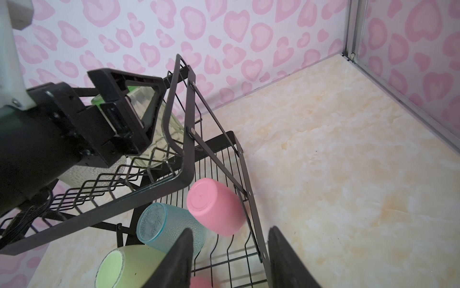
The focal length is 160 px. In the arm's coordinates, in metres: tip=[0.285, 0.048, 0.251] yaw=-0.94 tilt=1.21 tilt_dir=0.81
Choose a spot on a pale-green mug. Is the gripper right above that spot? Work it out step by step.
Pale-green mug: pixel (119, 269)
Spot straight below the gripper: (290, 269)
Error right in the picture ≈ -0.237 m
Error up in the picture ≈ 0.002 m
Picture right, in the arm's axes = (cos(yaw), sin(yaw)) = (cos(-0.94), sin(-0.94)) = (0.590, -0.808)
Picture up, in the arm's axes = (-sin(yaw), cos(yaw)) = (0.808, 0.590)
Move = error right × picture right + error up × picture up = -0.237 × (0.590, -0.808) + 0.002 × (0.808, 0.590) = (-0.138, 0.193) m
New position = tip + move = (0.285, 0.048) + (-0.138, 0.193) = (0.147, 0.241) m
Distance to move = √((-0.138)² + 0.193²) = 0.237 m
Lined up (within 0.02 m)? 0.237 ≥ 0.02, so no
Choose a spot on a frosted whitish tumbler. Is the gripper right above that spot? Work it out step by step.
Frosted whitish tumbler: pixel (74, 174)
Spot straight below the gripper: (290, 269)
Error right in the picture ≈ -0.222 m
Error up in the picture ≈ 0.091 m
Picture right, in the arm's axes = (cos(yaw), sin(yaw)) = (cos(-0.94), sin(-0.94)) = (0.590, -0.808)
Picture up, in the arm's axes = (-sin(yaw), cos(yaw)) = (0.808, 0.590)
Move = error right × picture right + error up × picture up = -0.222 × (0.590, -0.808) + 0.091 × (0.808, 0.590) = (-0.057, 0.233) m
New position = tip + move = (0.285, 0.048) + (-0.057, 0.233) = (0.228, 0.281) m
Distance to move = √((-0.057)² + 0.233²) = 0.240 m
Lined up (within 0.02 m)? 0.240 ≥ 0.02, so no
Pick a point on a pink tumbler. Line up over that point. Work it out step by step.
Pink tumbler: pixel (213, 207)
Spot straight below the gripper: (290, 269)
Error right in the picture ≈ -0.076 m
Error up in the picture ≈ 0.068 m
Picture right, in the arm's axes = (cos(yaw), sin(yaw)) = (cos(-0.94), sin(-0.94)) = (0.590, -0.808)
Picture up, in the arm's axes = (-sin(yaw), cos(yaw)) = (0.808, 0.590)
Move = error right × picture right + error up × picture up = -0.076 × (0.590, -0.808) + 0.068 × (0.808, 0.590) = (0.010, 0.102) m
New position = tip + move = (0.285, 0.048) + (0.010, 0.102) = (0.295, 0.150) m
Distance to move = √(0.010² + 0.102²) = 0.102 m
Already lined up (within 0.02 m)? 0.102 ≥ 0.02, so no
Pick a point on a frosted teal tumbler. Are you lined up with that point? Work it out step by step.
Frosted teal tumbler: pixel (161, 224)
Spot straight below the gripper: (290, 269)
Error right in the picture ≈ -0.160 m
Error up in the picture ≈ 0.052 m
Picture right, in the arm's axes = (cos(yaw), sin(yaw)) = (cos(-0.94), sin(-0.94)) = (0.590, -0.808)
Picture up, in the arm's axes = (-sin(yaw), cos(yaw)) = (0.808, 0.590)
Move = error right × picture right + error up × picture up = -0.160 × (0.590, -0.808) + 0.052 × (0.808, 0.590) = (-0.052, 0.160) m
New position = tip + move = (0.285, 0.048) + (-0.052, 0.160) = (0.233, 0.208) m
Distance to move = √((-0.052)² + 0.160²) = 0.168 m
Lined up (within 0.02 m)? 0.168 ≥ 0.02, so no
